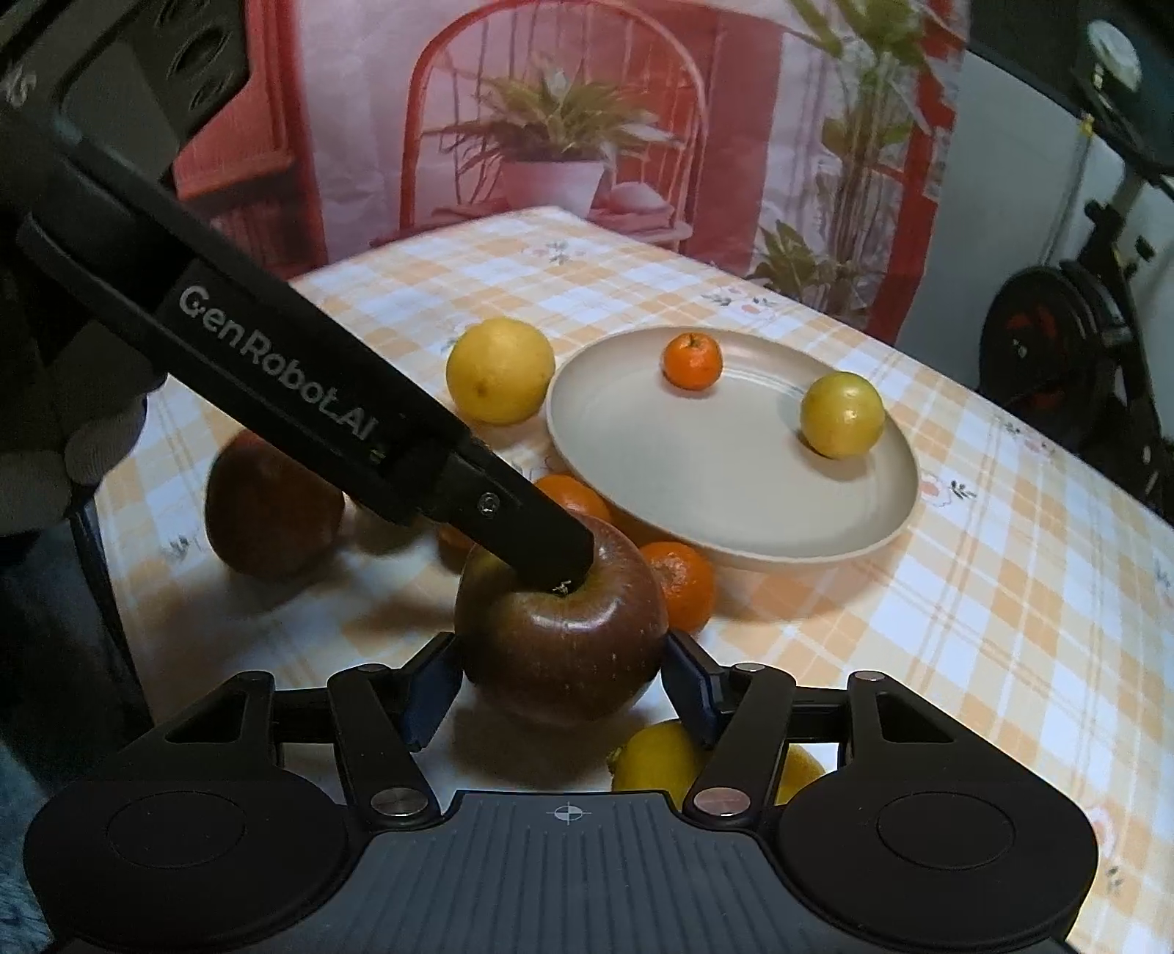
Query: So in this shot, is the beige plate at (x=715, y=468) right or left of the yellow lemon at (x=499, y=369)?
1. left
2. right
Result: 2
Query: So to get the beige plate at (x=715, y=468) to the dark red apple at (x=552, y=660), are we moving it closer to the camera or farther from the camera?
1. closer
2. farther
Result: 1
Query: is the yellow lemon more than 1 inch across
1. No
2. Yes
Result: 2
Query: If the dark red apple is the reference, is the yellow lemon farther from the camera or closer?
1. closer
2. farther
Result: 2
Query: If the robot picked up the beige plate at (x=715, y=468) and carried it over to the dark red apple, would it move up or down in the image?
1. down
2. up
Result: 1
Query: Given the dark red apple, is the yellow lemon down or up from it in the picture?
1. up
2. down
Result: 1
